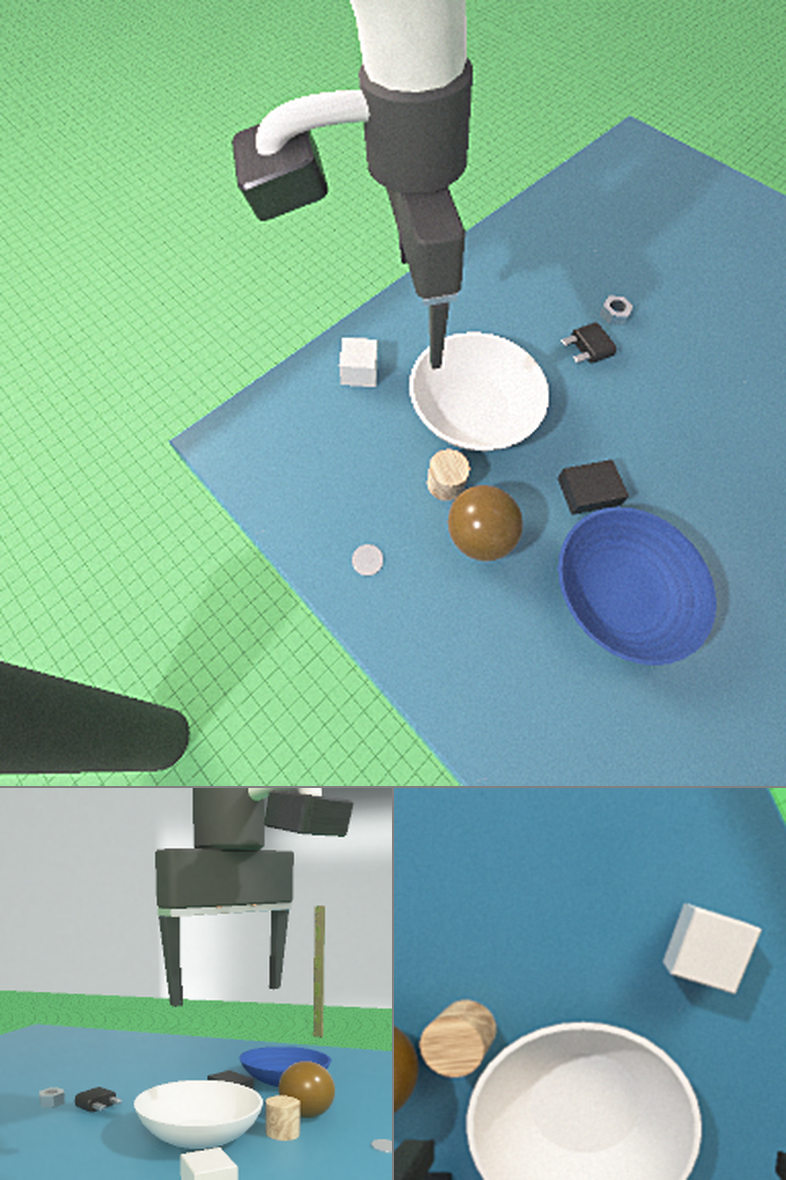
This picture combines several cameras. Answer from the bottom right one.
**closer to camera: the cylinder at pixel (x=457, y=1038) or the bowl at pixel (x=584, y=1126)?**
cylinder

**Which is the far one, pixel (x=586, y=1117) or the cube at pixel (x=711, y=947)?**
pixel (x=586, y=1117)

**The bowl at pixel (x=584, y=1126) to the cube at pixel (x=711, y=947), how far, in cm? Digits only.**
12.7

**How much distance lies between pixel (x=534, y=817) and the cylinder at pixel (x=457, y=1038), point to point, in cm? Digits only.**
11.5

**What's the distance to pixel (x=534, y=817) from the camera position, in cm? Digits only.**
24.6

